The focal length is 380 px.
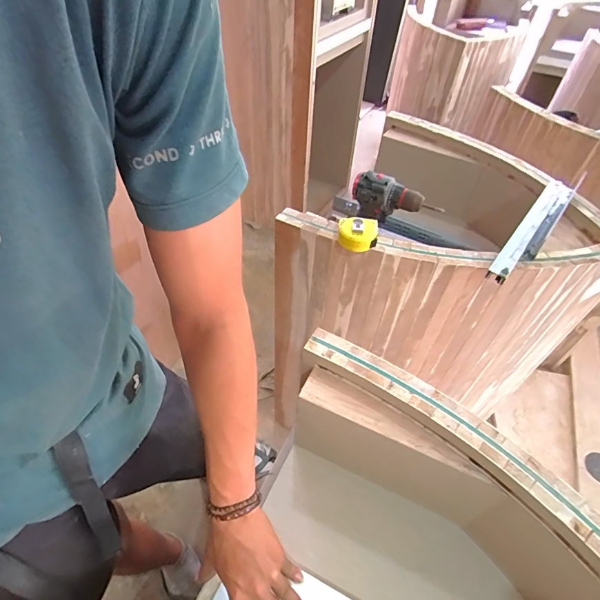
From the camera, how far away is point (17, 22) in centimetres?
16.4

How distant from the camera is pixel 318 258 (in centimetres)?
74.4

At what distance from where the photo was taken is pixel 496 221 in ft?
3.388

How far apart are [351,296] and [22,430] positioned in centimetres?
59.3

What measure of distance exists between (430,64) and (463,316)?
217.8cm

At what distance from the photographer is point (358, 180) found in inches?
30.68

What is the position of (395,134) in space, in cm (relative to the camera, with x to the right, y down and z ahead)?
(28.6, -49.5, 115.2)

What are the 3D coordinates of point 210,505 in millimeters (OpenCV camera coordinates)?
(-97, 224, 419)

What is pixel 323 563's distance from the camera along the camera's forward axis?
532 mm

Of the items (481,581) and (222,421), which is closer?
(222,421)

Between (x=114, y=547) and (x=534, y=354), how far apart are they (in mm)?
946

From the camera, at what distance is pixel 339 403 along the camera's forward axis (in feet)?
1.650

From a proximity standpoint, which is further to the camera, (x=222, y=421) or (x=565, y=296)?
(x=565, y=296)

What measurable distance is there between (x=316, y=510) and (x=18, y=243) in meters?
0.535

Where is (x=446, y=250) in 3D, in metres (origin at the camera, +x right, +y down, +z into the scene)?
(0.257, -0.087, 0.676)

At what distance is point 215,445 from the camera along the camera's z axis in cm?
38.7

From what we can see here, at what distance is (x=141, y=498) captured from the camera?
124.5 cm

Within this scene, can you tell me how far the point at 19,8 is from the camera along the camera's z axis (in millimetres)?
162

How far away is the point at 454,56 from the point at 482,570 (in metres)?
2.475

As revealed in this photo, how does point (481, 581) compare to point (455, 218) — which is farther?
point (455, 218)

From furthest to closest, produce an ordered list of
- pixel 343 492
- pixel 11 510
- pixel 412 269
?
pixel 412 269
pixel 343 492
pixel 11 510

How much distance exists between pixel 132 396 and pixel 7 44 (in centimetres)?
37.8

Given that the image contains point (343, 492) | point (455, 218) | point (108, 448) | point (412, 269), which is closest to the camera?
point (108, 448)
